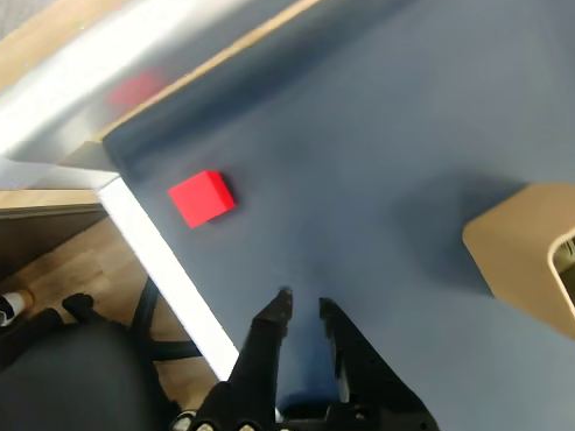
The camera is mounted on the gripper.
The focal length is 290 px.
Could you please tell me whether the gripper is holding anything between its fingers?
No, it's empty

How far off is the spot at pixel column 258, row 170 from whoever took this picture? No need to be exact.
approximately 8 in

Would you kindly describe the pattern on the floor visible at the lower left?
Wood-like grain

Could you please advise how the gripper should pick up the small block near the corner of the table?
Grasp it gently by opposite sides

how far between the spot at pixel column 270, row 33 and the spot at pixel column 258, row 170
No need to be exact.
approximately 4 in

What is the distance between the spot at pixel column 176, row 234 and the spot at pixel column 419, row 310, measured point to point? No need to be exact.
approximately 8 in

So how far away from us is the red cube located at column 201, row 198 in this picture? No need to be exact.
approximately 8 in

